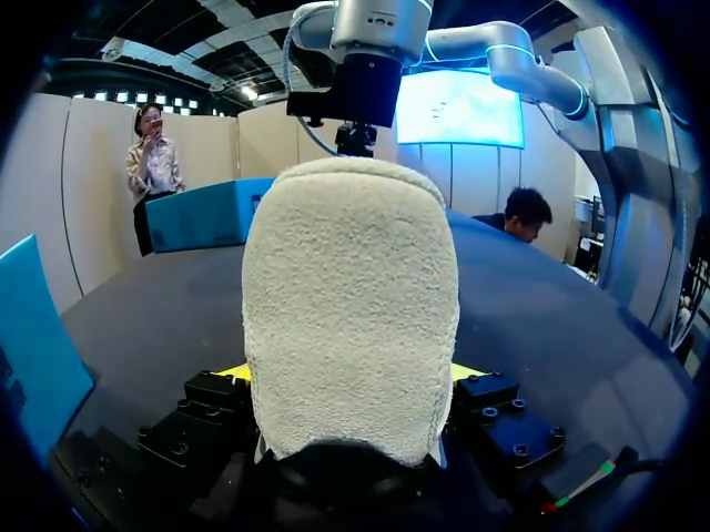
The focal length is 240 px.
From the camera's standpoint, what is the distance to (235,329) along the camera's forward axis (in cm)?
19.4

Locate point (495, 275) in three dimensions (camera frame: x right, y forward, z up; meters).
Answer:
(0.200, 0.287, -0.005)

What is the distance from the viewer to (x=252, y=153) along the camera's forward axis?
233.1 centimetres

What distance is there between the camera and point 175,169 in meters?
1.153

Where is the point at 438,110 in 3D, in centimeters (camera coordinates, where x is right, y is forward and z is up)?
(66.3, 140.6, 124.3)

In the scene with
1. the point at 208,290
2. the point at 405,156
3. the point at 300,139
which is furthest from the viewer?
the point at 300,139

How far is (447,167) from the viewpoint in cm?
197.6

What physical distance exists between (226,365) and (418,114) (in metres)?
2.014

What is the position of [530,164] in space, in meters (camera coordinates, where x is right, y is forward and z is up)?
(1.858, 1.731, 1.117)

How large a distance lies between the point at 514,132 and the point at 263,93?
5.041 metres

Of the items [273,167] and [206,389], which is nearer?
[206,389]

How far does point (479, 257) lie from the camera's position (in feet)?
1.161

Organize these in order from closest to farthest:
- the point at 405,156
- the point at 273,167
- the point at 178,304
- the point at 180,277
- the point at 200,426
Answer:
1. the point at 200,426
2. the point at 178,304
3. the point at 180,277
4. the point at 405,156
5. the point at 273,167

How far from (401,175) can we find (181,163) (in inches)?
103.38

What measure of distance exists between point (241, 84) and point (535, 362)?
19.085 feet

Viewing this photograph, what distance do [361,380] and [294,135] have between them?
2674 millimetres

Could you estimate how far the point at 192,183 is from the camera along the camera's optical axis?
1.914 m

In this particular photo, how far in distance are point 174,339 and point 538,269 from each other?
0.500 m

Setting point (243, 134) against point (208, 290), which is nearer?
point (208, 290)

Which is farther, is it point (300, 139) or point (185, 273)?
point (300, 139)

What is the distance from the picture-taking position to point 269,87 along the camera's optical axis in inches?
144.78

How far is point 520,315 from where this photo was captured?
0.195 meters

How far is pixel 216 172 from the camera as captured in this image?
7.143ft
